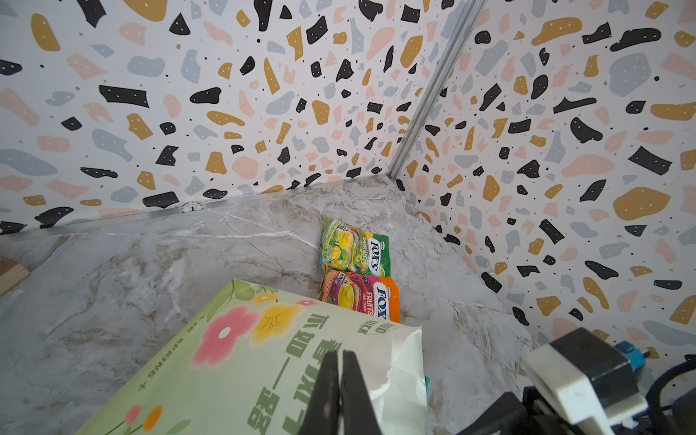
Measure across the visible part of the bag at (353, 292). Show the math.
Actual size ~ 15.9 cm
Opposite edges: (321, 287), (399, 301)
Size in pixels = sqrt((399 - 321)**2 + (301 - 287)**2) = 79 px
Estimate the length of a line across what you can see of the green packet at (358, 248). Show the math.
Actual size ~ 16.2 cm
Opposite edges: (321, 241), (389, 255)
Size in pixels = sqrt((389 - 321)**2 + (255 - 241)**2) = 69 px
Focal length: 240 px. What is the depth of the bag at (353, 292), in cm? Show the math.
Depth = focal length * actual size / size in pixels = 240 * 15.9 / 79 = 48.3 cm
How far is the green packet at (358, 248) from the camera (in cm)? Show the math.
Depth = focal length * actual size / size in pixels = 240 * 16.2 / 69 = 56.3 cm
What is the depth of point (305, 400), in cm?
15.1
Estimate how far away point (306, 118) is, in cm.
53.8
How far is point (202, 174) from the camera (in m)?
0.492
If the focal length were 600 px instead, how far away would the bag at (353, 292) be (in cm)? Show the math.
Depth = focal length * actual size / size in pixels = 600 * 15.9 / 79 = 120.8 cm
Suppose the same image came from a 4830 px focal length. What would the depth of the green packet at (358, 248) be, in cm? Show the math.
Depth = focal length * actual size / size in pixels = 4830 * 16.2 / 69 = 1134.0 cm
